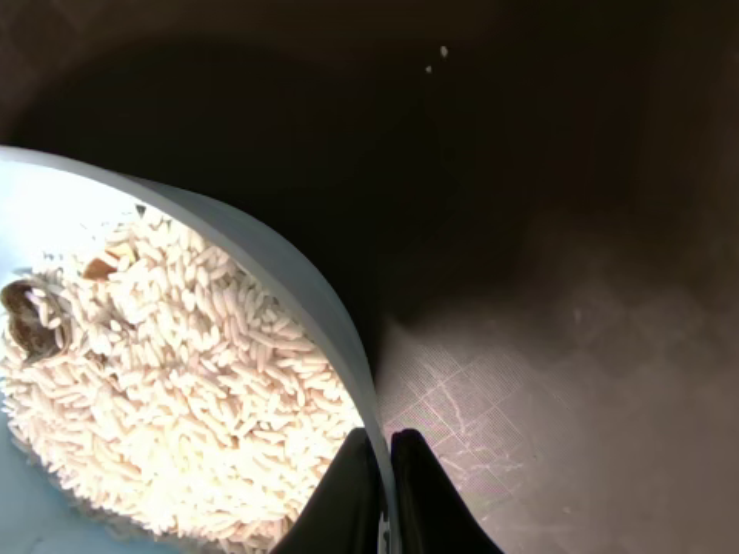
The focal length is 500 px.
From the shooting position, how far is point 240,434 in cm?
11.7

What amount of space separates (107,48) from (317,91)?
46 millimetres

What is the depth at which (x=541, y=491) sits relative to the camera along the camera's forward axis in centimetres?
12.3

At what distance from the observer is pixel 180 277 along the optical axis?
11.3 centimetres

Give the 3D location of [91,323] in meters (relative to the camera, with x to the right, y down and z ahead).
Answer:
(-0.065, 0.011, 0.118)

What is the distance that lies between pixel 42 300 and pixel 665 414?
0.488 ft

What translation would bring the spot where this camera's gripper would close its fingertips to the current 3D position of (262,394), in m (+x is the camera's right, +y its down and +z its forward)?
(-0.025, -0.007, 0.019)

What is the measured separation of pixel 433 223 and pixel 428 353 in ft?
0.10

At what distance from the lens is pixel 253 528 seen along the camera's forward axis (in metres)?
0.12

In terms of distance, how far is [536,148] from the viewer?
10.1 centimetres

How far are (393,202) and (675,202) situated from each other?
5.8 centimetres

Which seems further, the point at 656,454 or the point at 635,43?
the point at 656,454

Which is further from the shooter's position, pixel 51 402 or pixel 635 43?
pixel 51 402

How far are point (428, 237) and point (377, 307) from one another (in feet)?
0.07

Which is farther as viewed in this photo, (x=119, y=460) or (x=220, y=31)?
(x=119, y=460)

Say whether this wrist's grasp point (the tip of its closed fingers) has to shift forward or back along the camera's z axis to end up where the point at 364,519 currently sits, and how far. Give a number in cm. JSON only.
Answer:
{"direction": "back", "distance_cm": 3.0}

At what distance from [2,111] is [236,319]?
0.230ft

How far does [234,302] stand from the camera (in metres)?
0.11

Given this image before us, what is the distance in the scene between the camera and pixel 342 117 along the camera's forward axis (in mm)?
104

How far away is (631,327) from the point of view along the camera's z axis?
0.11 m

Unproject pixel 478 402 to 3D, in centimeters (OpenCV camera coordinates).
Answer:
(2.6, 3.0, 11.9)

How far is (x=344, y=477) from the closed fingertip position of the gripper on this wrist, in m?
0.02

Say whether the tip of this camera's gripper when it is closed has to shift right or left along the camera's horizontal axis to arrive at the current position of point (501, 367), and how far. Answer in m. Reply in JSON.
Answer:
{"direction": "right", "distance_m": 0.030}

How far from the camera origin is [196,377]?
114 mm

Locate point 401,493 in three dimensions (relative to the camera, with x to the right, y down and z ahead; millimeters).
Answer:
(4, 30, 69)
